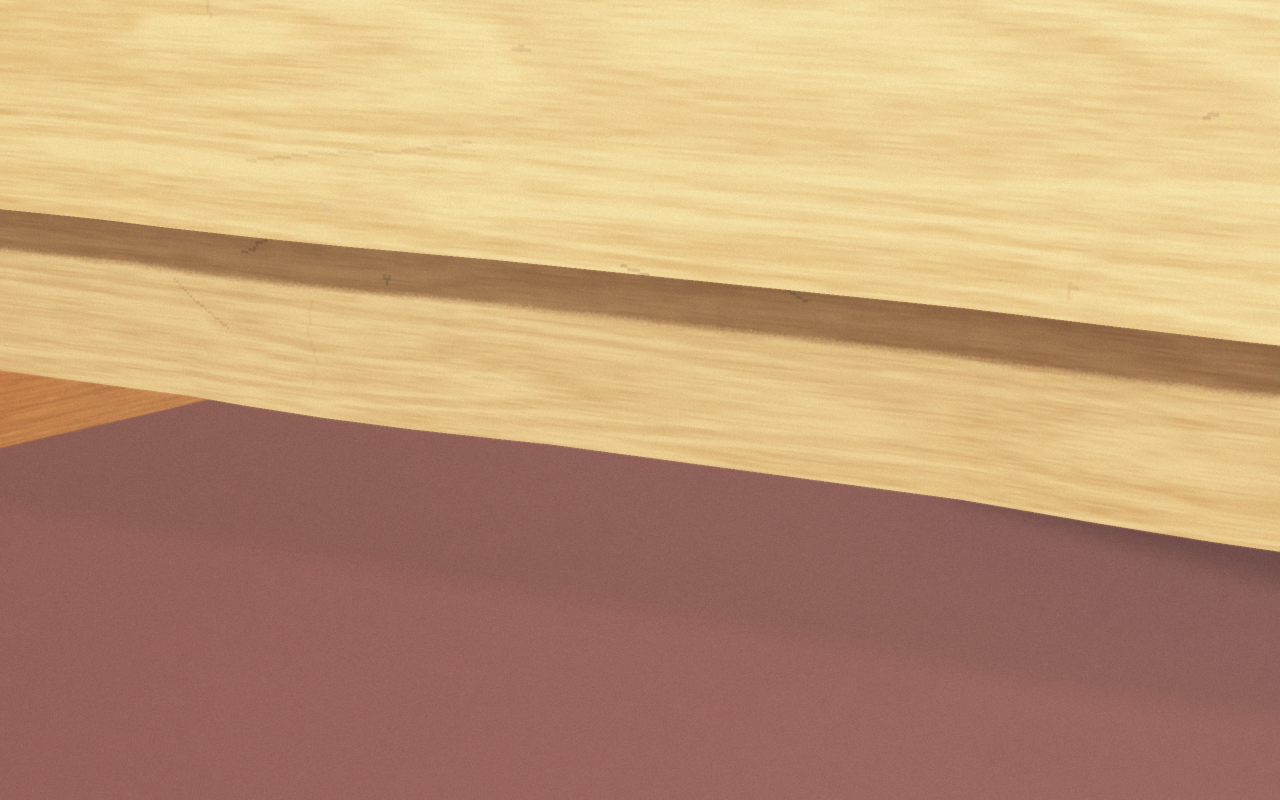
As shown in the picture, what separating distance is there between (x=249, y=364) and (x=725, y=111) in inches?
3.75

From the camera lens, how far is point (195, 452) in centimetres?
56.2

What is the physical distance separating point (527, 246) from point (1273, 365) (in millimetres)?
98

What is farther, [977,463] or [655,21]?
[977,463]

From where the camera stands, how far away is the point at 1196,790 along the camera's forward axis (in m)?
0.370

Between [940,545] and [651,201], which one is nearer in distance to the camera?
[651,201]

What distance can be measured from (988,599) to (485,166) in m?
0.287

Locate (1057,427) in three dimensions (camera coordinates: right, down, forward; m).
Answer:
(0.057, 0.004, 0.224)

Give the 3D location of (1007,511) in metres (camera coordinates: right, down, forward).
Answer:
(0.118, 0.036, 0.530)

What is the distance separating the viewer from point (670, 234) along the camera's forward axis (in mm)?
213

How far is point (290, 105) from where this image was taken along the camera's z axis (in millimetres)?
224

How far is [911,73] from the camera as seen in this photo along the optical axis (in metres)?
0.199

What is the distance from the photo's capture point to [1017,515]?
1.728ft

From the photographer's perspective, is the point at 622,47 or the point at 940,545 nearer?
the point at 622,47

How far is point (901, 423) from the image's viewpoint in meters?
0.232

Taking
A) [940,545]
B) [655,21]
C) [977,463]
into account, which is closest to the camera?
[655,21]

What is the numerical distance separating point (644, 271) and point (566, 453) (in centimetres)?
35.8

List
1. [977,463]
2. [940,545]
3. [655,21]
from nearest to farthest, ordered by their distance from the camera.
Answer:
1. [655,21]
2. [977,463]
3. [940,545]

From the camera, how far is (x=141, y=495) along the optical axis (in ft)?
1.715

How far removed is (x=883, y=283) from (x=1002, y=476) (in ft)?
0.129

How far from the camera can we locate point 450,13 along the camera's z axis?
0.704 feet

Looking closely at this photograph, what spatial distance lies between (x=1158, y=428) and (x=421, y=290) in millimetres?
107

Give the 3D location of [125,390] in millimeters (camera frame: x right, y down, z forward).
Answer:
(-988, -18, 3166)
